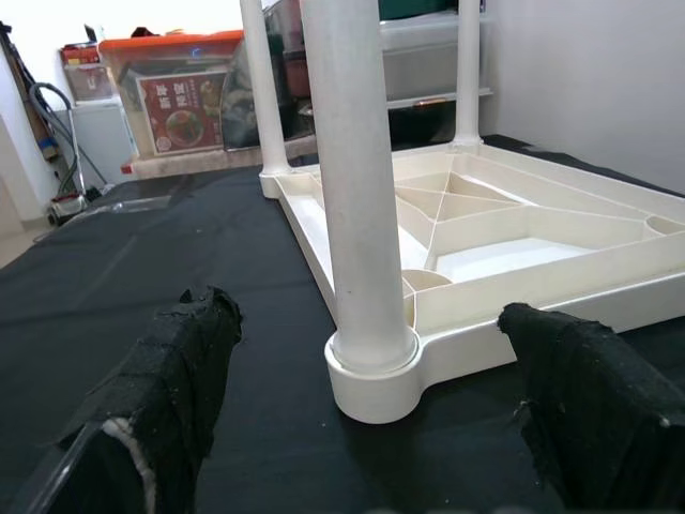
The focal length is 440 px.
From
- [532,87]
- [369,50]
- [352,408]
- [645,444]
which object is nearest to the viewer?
[645,444]

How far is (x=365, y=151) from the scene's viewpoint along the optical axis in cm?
18.1

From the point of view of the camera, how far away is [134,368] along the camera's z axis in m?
0.066

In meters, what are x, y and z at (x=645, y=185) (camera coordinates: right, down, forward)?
(0.334, -0.082, 0.489)

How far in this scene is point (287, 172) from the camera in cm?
60.8

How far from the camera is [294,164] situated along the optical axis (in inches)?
29.39

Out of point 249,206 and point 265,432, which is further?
point 249,206

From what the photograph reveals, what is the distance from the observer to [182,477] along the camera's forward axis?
72mm

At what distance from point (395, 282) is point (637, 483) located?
150mm

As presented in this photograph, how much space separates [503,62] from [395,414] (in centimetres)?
72.1

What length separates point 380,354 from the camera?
0.215m

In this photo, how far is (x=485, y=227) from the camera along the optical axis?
1.285ft

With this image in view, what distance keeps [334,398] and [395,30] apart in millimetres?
665

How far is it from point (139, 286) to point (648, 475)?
41.4cm

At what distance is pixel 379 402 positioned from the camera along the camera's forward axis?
21.6 centimetres

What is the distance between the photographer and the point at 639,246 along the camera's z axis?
0.883 feet

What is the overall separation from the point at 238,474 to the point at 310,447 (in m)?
0.036

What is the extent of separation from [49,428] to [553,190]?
18.17 inches

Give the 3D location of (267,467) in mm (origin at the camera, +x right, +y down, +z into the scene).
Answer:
(-38, 99, 206)

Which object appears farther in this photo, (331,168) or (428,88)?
(428,88)

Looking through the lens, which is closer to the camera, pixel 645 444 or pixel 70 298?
pixel 645 444

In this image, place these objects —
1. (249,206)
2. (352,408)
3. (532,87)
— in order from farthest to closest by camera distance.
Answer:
(532,87)
(249,206)
(352,408)

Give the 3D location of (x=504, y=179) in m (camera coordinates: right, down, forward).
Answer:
(0.186, -0.094, 0.520)
